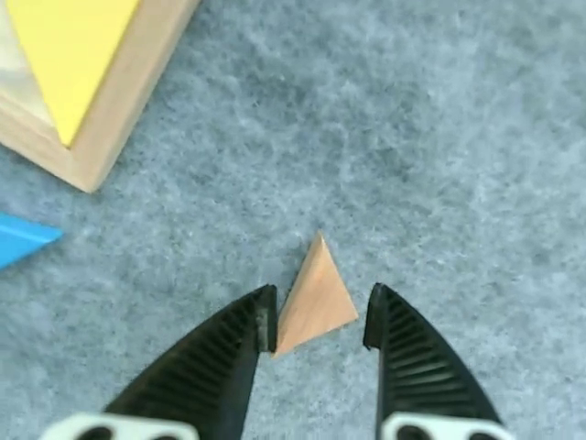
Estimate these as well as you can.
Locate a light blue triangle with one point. (23, 240)
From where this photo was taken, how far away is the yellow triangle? 10.7 cm
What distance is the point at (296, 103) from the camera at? 12.0 cm
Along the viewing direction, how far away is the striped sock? I don't see the striped sock anywhere in the frame.
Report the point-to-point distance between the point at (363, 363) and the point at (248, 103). 10.4 cm
